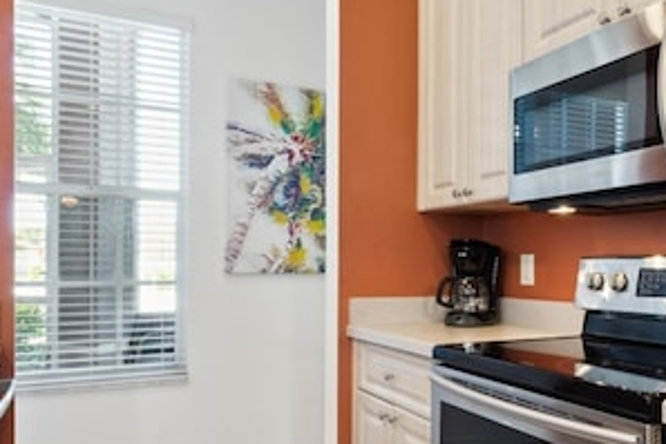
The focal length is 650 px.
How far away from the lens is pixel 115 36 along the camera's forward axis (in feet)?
11.1

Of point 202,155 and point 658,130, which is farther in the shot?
point 202,155

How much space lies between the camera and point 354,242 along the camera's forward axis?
2441mm

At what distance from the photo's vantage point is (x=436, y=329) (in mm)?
2241

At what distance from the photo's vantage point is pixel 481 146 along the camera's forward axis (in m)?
2.17

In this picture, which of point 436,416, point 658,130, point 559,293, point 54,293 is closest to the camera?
point 658,130

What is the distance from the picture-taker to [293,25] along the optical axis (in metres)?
3.67

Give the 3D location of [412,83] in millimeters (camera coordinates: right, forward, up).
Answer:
(331, 2595, 546)

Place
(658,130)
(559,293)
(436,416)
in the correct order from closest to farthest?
1. (658,130)
2. (436,416)
3. (559,293)

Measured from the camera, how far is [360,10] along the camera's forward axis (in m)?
2.54

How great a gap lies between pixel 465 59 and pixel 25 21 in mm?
2116

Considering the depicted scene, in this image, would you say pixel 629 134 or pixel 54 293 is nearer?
pixel 629 134

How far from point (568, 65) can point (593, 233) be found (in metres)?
0.61

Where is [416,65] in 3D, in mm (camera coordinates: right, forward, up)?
(350, 2608, 619)

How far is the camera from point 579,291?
1954mm

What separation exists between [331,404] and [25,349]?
5.21 ft

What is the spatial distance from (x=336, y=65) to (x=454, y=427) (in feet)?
4.74

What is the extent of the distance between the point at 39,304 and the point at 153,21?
1.48 m

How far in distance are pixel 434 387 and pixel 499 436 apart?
0.32 m

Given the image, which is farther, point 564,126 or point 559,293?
point 559,293

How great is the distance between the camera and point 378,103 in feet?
8.30

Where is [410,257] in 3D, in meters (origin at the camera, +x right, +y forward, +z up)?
(0.32, 2.53, -0.15)

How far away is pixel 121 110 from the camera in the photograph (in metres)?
3.39
